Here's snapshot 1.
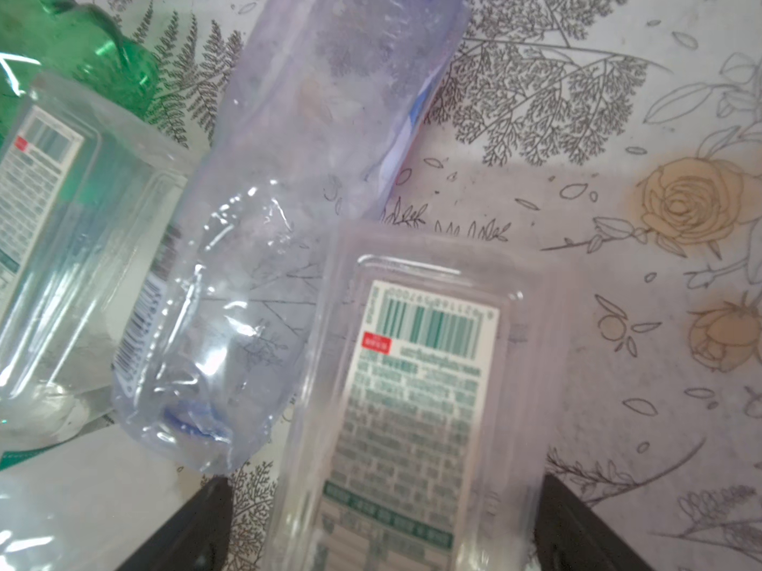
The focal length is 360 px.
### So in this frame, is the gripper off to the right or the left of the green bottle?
Right.

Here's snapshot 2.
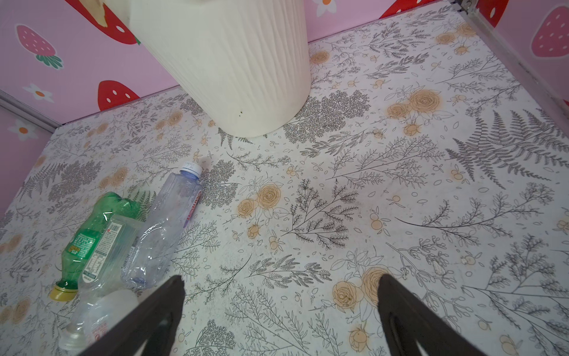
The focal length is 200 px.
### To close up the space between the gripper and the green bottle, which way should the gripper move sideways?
Left.

